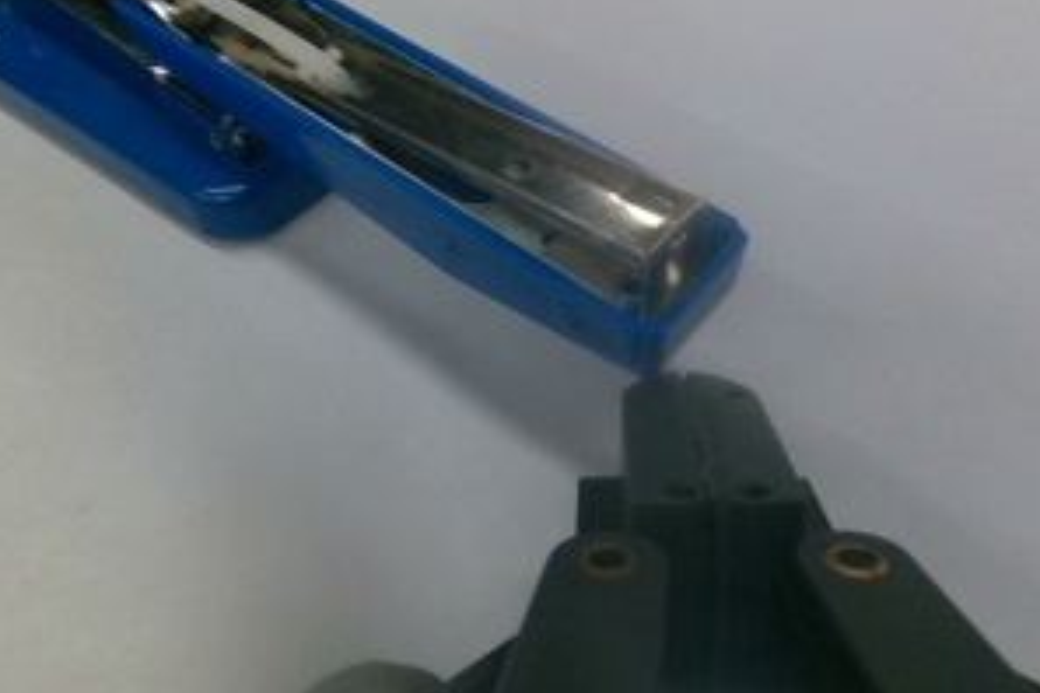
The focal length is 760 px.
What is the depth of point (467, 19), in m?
0.180
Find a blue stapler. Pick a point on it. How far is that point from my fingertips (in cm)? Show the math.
Where the fingertips would meet: pixel (675, 432), depth ≈ 11.2 cm
Blue stapler: pixel (243, 99), depth ≈ 12.3 cm
Ahead = object depth - fingertip depth = 12.3 - 11.2 = 1.1 cm
Right of the fingertips ≈ -6.9 cm
Down from the fingertips ≈ -5.3 cm
Straight-line distance = √(ahead² + right² + down²) = √(1.1² + (-6.9)² + (-5.3)²) = 8.8 cm
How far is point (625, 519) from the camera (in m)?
0.080
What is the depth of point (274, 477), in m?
0.118
